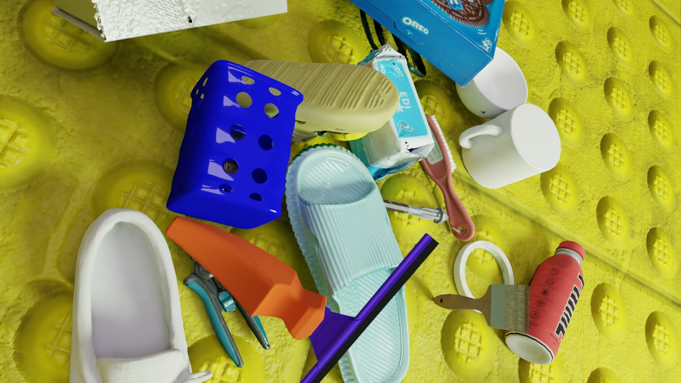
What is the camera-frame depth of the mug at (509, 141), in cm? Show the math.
Opposite edges: (466, 169), (556, 127)
Real size across the line of sight: about 13.3 cm
Apparent size = sqrt((556 - 466)^2 + (169 - 127)^2) = 99 px
Focal length: about 490 px
Distance from the camera = focal length * real size / apparent size = 490 * 13.3 / 99 = 65.8 cm
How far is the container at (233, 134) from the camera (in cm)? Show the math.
Opposite edges: (255, 71), (220, 224)
Real size across the line of sight: about 13.6 cm
Apparent size = sqrt((255 - 220)^2 + (224 - 71)^2) = 157 px
Distance from the camera = focal length * real size / apparent size = 490 * 13.6 / 157 = 42.4 cm
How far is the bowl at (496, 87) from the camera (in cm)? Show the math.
Opposite edges: (468, 109), (518, 64)
Real size across the line of sight: about 9.5 cm
Apparent size = sqrt((518 - 468)^2 + (109 - 64)^2) = 67 px
Distance from the camera = focal length * real size / apparent size = 490 * 9.5 / 67 = 69.5 cm
